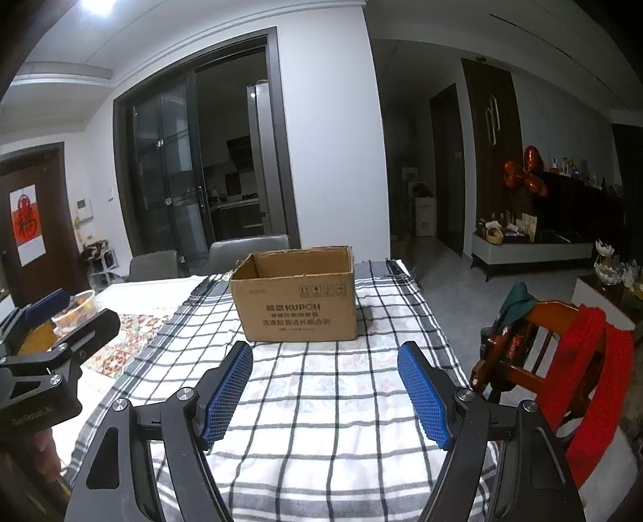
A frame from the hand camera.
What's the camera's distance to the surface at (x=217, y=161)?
337.7 centimetres
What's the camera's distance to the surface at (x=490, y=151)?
185.4 centimetres
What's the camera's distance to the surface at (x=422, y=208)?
335.2 centimetres
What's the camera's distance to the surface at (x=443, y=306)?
179.9 centimetres
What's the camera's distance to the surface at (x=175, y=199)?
166.0 centimetres
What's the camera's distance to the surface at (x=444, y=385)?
7.9 centimetres
